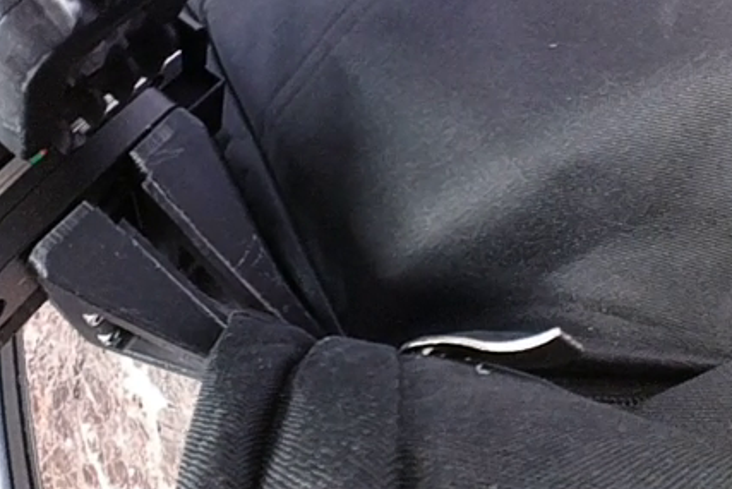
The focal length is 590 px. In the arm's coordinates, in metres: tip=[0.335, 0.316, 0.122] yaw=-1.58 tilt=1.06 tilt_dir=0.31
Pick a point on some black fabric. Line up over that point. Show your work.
Black fabric: at (576, 36)
Spot straight below the gripper: (540, 458)
Gap right in the image ≈ 0.046 m
Gap up in the image ≈ 0.094 m
Image right, in the arm's axes = (cos(yaw), sin(yaw)) = (cos(-1.58), sin(-1.58)) = (-0.009, -1.000)
Image up, in the arm's axes = (-sin(yaw), cos(yaw)) = (1.000, -0.009)
Move = gap right · image right + gap up · image up = 0.046 · (-0.009, -1.000) + 0.094 · (1.000, -0.009) = (0.094, -0.047) m
Target = tip + move = (0.335, 0.316) + (0.094, -0.047) = (0.429, 0.269) m
Length of the move = √(0.094² + (-0.047)²) = 0.105 m
Lined up to begin with (within 0.02 m)? 0.105 ≥ 0.02, so no
